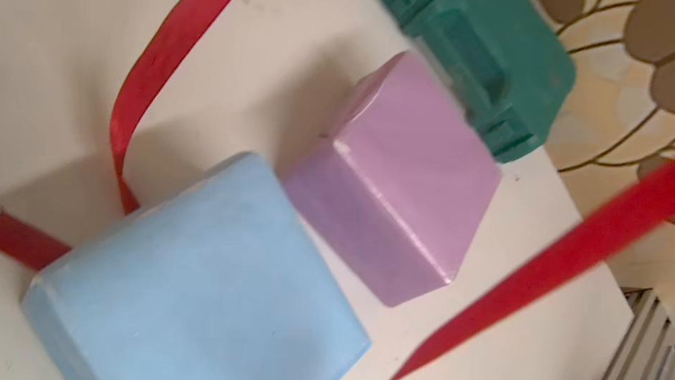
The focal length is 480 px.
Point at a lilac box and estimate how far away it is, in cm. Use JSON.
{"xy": [392, 188], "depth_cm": 32.9}
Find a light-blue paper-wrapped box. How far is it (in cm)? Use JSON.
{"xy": [198, 324], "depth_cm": 23.2}
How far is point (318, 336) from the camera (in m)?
0.266
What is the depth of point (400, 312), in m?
0.398
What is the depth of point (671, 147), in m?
0.580
